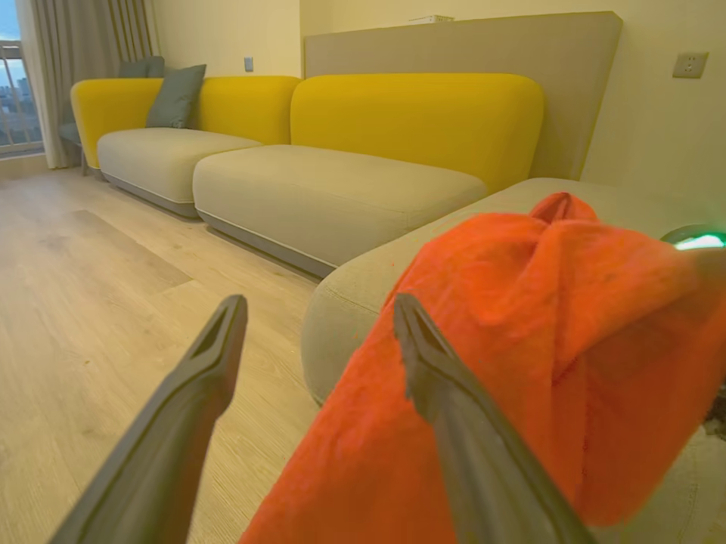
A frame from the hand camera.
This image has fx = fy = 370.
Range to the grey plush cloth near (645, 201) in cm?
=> No grey plush cloth in this image
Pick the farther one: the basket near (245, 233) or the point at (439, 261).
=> Not in frame
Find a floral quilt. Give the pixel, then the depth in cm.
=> Not visible
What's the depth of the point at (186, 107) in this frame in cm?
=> Roughly 229.7 cm
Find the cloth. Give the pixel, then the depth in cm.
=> (568, 341), 11.8 cm
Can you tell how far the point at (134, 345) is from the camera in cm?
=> Roughly 96.9 cm
